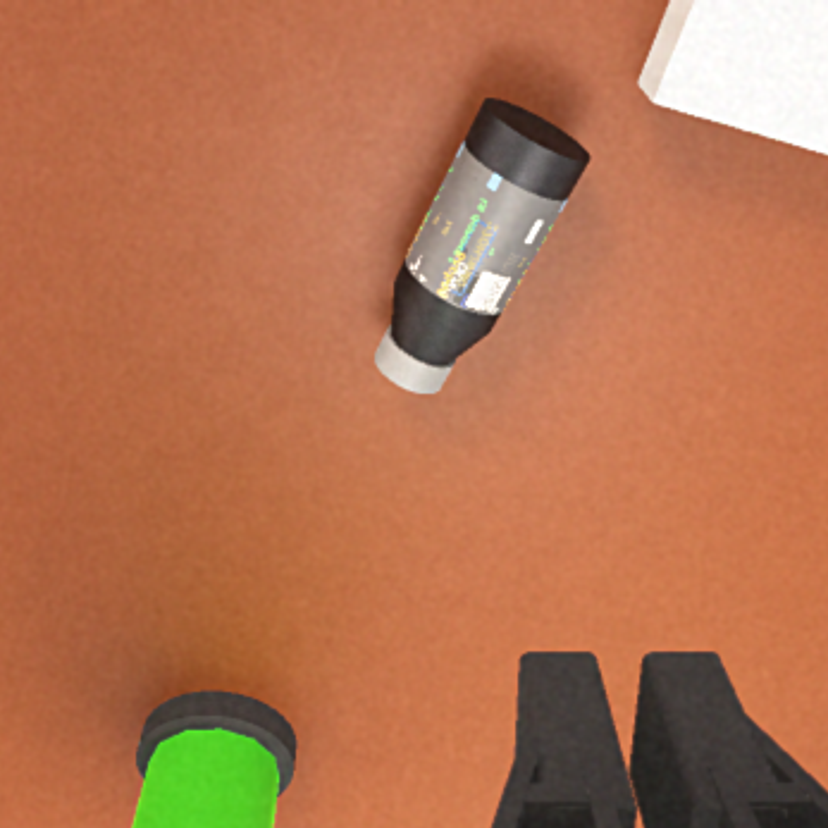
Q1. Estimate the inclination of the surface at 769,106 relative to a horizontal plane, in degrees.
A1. 0

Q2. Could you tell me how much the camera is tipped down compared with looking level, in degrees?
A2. 57

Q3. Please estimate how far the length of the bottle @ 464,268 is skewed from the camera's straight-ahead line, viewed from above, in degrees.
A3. 26

